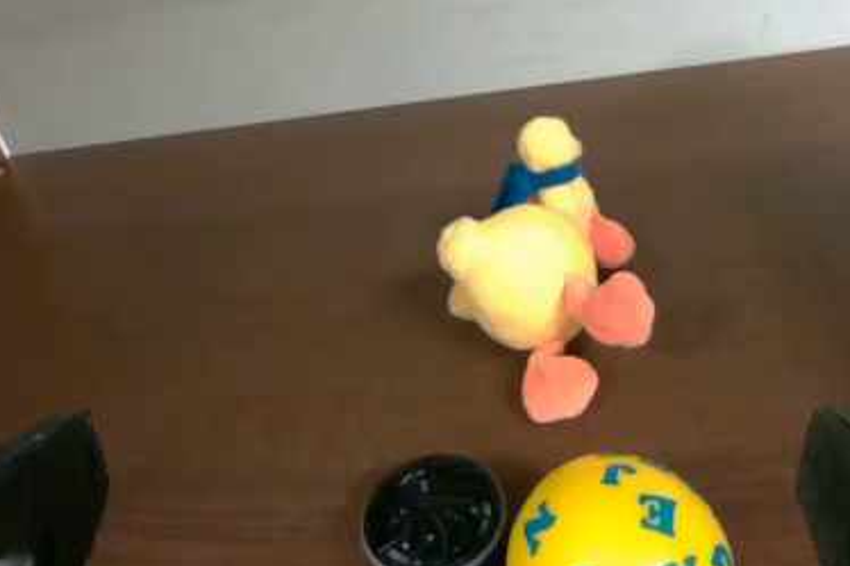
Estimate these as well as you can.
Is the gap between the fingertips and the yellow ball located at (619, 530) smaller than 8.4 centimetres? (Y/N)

N.

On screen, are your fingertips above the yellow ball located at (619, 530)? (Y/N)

Y.

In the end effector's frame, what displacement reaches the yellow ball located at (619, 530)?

4.7 centimetres right, 10.7 centimetres down and 7.4 centimetres forward.

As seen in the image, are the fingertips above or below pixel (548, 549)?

Above.

